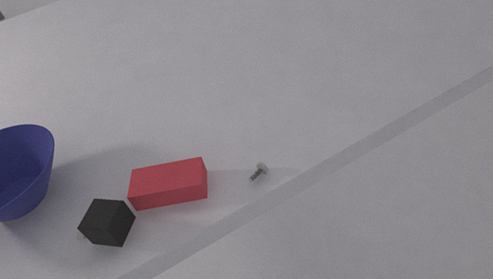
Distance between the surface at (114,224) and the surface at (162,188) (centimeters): 6
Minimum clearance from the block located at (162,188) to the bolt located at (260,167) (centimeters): 5
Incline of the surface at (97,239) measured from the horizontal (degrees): 90
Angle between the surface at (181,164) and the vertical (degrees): 90
